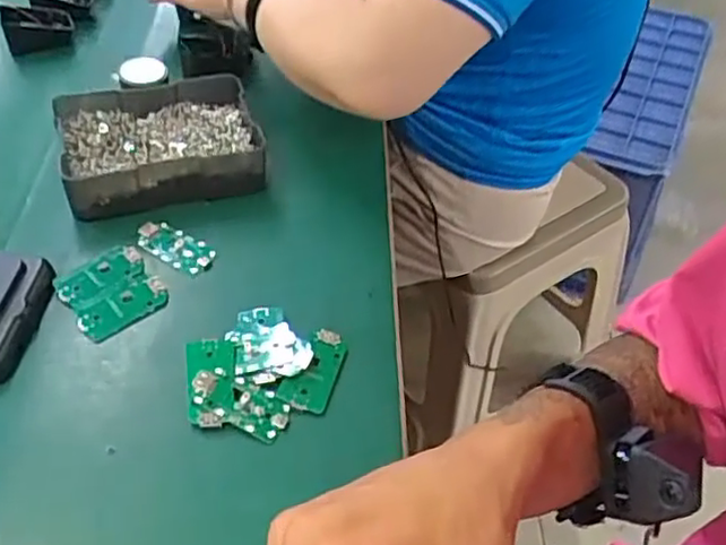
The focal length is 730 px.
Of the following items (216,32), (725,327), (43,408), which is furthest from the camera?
(216,32)

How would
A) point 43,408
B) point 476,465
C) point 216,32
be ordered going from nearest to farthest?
point 476,465 → point 43,408 → point 216,32

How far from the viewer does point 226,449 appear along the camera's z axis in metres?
0.466

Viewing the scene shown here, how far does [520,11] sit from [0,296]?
466mm

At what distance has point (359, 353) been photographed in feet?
1.657

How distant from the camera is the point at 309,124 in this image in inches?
26.34

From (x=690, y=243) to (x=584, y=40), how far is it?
1.172m

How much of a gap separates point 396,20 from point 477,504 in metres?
0.411

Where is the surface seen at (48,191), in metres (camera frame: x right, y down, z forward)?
(-0.250, -0.064, 0.582)

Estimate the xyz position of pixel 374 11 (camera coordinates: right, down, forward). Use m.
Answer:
(0.009, -0.199, 0.558)

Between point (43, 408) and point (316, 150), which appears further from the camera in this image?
point (316, 150)

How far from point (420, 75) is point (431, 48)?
0.023m

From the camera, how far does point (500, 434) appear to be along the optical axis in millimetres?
297

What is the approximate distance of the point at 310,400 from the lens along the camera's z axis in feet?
1.583

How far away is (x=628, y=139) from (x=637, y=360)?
102.4 centimetres

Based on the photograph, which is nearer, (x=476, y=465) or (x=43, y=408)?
(x=476, y=465)

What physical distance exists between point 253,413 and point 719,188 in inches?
64.98

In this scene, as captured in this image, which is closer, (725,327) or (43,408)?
(725,327)

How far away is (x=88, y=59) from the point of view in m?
0.827

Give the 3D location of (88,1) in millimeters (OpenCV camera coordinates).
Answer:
(-313, -310, 837)

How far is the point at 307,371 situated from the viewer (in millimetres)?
496

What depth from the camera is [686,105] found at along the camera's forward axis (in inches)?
54.42

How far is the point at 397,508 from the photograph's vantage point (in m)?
0.248
